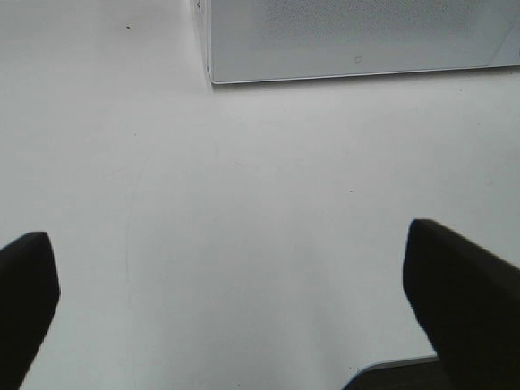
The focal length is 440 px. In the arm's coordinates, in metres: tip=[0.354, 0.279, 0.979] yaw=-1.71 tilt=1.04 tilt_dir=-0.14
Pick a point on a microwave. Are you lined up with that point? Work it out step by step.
Microwave: at (276, 22)
Going straight down, the gripper lands: below the image
Gap right in the image ≈ 0.052 m
Gap up in the image ≈ 0.364 m
Image right, in the arm's axes = (cos(yaw), sin(yaw)) = (cos(-1.71), sin(-1.71)) = (-0.139, -0.990)
Image up, in the arm's axes = (-sin(yaw), cos(yaw)) = (0.990, -0.139)
Move = gap right * image right + gap up * image up = 0.052 * (-0.139, -0.990) + 0.364 * (0.990, -0.139) = (0.353, -0.102) m
Target = tip + move = (0.354, 0.279) + (0.353, -0.102) = (0.707, 0.177) m
Length of the move = sqrt(0.353^2 + (-0.102)^2) = 0.367 m
Lined up (within 0.02 m)? 0.367 >= 0.02, so no
